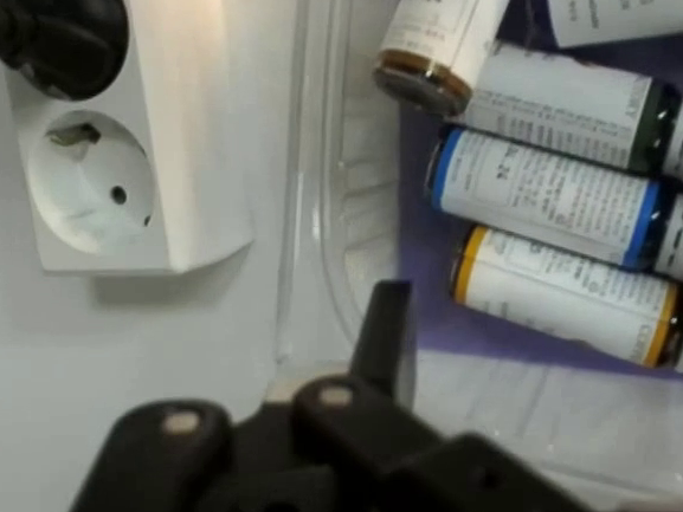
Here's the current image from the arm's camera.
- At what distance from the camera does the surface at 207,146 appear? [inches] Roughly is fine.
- Roughly 10 in.
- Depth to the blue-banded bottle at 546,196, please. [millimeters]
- Roughly 212 mm.
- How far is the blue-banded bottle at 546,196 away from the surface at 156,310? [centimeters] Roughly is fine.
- Roughly 15 cm.
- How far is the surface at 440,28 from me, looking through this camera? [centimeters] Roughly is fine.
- Roughly 19 cm.
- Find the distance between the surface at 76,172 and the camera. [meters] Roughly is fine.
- Roughly 0.27 m.
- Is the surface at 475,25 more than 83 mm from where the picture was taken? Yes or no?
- Yes.
